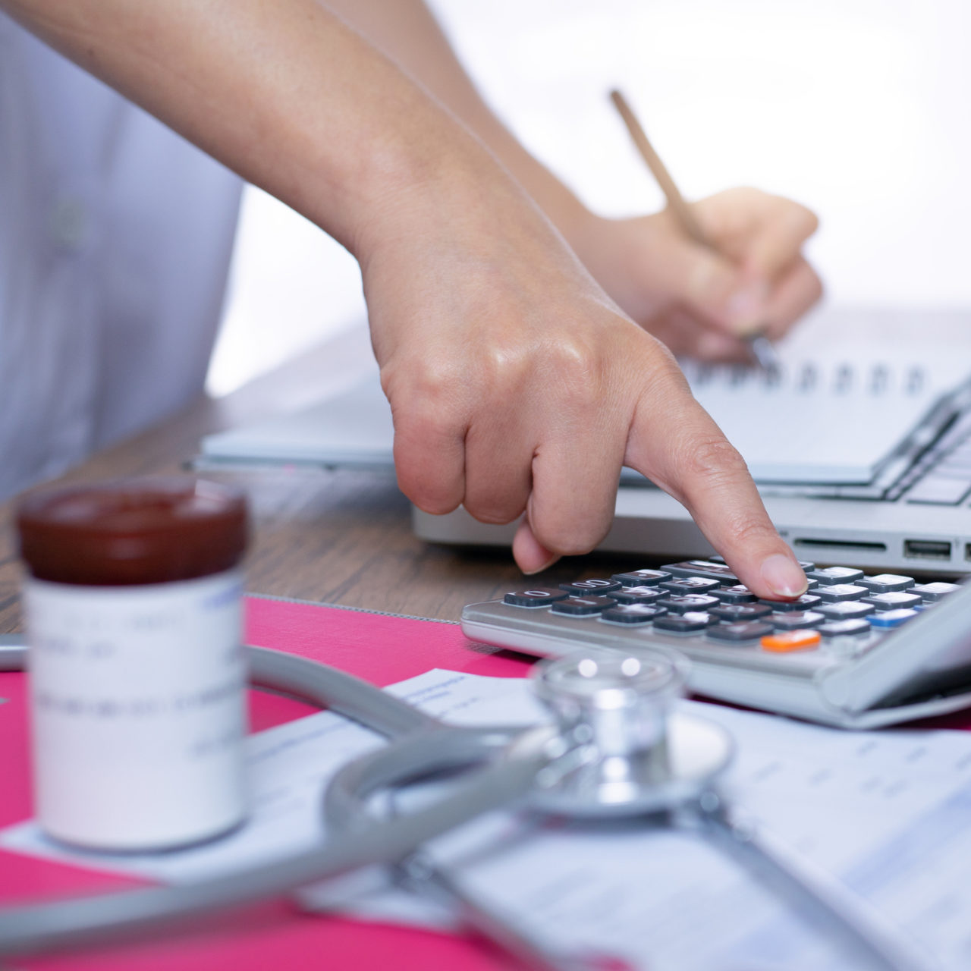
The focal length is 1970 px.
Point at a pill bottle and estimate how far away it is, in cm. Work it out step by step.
Position in the image: (136, 661)
Endpoints: (133, 481), (139, 850)
Apparent size = sqrt((139 - 133)^2 + (850 - 481)^2) = 369 px
Real size ≈ 7.4 cm
Depth = focal length * real size / apparent size = 1970 * 7.4 / 369 = 39.5 cm
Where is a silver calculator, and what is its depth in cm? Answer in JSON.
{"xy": [886, 620], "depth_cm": 49.5}
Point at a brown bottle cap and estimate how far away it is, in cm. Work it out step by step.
Position in the image: (131, 532)
Endpoints: (20, 538), (245, 526)
Apparent size = sqrt((245 - 20)^2 + (538 - 526)^2) = 225 px
Real size ≈ 4.4 cm
Depth = focal length * real size / apparent size = 1970 * 4.4 / 225 = 38.5 cm
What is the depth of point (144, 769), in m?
0.395
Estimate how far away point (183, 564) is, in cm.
38.8
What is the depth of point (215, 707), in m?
0.398
